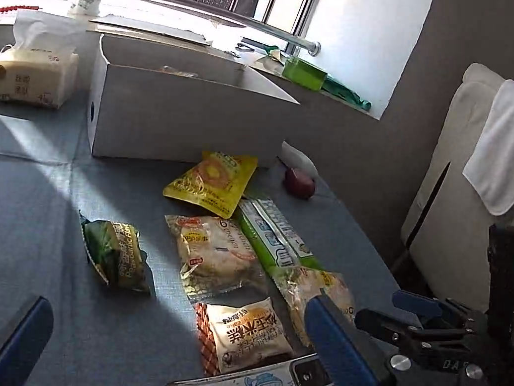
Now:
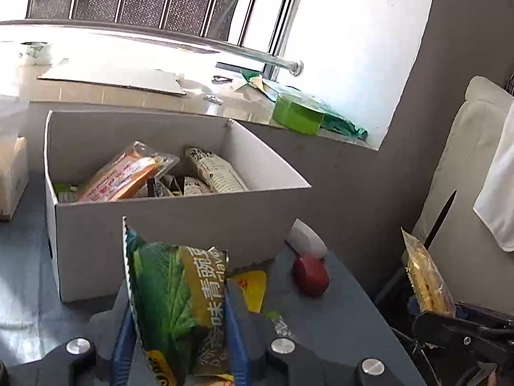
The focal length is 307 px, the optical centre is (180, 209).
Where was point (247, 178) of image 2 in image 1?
hidden
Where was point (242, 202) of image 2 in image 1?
[241, 97]
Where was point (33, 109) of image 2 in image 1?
[87, 35]
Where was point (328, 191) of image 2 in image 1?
[330, 148]
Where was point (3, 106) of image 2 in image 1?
[66, 27]
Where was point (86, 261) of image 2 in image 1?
[119, 116]
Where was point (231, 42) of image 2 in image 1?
[257, 19]
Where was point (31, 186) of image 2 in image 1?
[74, 96]
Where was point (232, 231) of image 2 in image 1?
[232, 121]
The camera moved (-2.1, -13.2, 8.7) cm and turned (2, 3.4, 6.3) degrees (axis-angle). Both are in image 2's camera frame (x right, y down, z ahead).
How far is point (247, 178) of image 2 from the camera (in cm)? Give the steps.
In image 1: hidden, so can't triangulate
Estimated depth ~ 45.0 cm
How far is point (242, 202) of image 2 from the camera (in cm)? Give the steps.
In image 1: (241, 97)
Lens distortion: too large to triangulate
Estimated depth ~ 29.8 cm
